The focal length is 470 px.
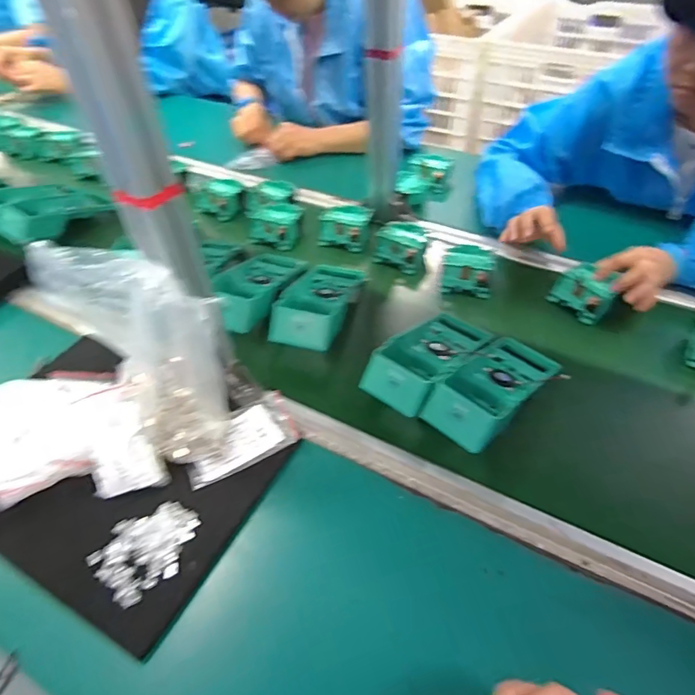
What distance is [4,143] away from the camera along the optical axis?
3.734ft

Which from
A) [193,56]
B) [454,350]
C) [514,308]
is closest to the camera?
[454,350]

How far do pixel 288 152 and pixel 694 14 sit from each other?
704 mm

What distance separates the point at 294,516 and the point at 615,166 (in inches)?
30.43

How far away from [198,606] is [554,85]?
1.489 meters

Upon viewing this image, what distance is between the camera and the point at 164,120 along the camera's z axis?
49.25 inches

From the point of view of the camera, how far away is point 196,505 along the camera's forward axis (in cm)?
47.4

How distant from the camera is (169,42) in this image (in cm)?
129.4

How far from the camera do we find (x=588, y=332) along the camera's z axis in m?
0.643

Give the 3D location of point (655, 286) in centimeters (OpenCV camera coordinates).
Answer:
(42.4, -8.4, 63.9)

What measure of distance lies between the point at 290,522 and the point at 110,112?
0.383 meters

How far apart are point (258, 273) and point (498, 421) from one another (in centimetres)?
42.7

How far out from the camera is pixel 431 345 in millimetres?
618

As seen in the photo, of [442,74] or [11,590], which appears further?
[442,74]

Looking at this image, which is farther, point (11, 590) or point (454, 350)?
point (454, 350)

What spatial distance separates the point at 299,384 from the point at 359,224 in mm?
312

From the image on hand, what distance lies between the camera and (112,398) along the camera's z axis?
1.579 ft

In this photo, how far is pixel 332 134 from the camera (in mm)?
979

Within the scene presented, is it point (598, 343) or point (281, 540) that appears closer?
point (281, 540)

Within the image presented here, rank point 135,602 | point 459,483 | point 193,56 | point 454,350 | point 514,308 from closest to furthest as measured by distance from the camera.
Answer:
point 135,602 → point 459,483 → point 454,350 → point 514,308 → point 193,56

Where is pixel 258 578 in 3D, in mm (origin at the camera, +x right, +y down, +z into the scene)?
(-82, 216, 439)

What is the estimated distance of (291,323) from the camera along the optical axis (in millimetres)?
614

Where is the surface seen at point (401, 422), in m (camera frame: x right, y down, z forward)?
(0.064, 0.088, 0.553)
